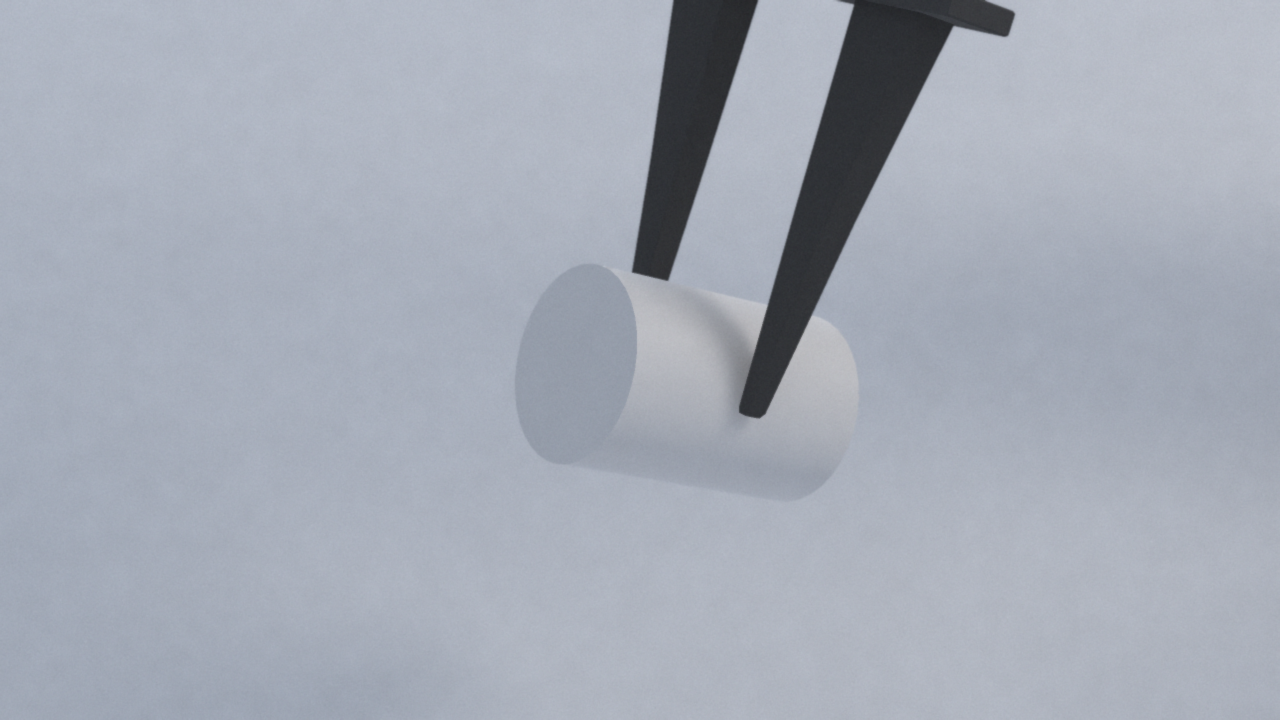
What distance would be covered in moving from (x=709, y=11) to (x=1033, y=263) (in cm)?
25.9

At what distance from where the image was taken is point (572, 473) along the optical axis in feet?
2.264

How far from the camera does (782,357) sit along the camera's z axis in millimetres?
524

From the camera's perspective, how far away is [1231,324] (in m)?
0.752

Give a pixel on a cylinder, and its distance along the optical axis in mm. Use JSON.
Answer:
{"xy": [678, 388], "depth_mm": 518}

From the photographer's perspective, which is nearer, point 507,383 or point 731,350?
point 731,350

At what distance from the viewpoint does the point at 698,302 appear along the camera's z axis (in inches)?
20.95

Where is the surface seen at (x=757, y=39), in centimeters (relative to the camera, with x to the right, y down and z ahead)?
(4.8, -13.0, 91.7)

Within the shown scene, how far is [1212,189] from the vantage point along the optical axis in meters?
0.821

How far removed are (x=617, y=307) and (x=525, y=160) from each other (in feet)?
1.082

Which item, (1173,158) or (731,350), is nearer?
(731,350)

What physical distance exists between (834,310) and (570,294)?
24.0 cm

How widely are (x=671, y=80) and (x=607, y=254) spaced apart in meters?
0.225

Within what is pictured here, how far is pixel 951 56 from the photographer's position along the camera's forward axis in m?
0.904

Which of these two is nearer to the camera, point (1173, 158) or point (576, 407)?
point (576, 407)

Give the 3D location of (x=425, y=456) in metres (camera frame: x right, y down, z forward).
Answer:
(-0.066, 0.030, 0.697)

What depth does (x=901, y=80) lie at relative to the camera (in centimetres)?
50.4

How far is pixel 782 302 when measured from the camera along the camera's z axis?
521 millimetres
